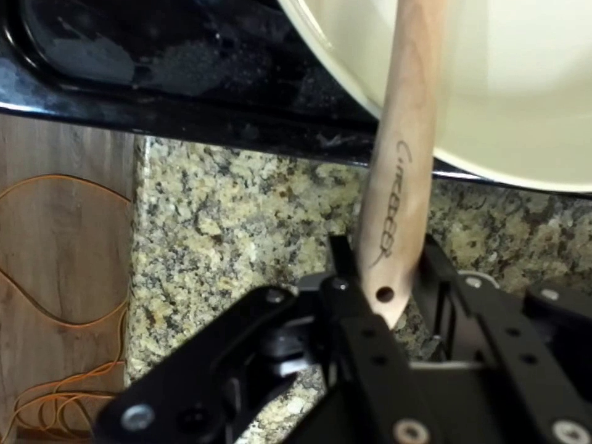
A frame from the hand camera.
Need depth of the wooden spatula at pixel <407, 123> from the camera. 15 centimeters
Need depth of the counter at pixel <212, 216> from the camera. 30 centimeters
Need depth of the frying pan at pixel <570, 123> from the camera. 21 centimeters
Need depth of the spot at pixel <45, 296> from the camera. 129 centimeters
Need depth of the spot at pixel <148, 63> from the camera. 21 centimeters
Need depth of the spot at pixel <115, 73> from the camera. 21 centimeters
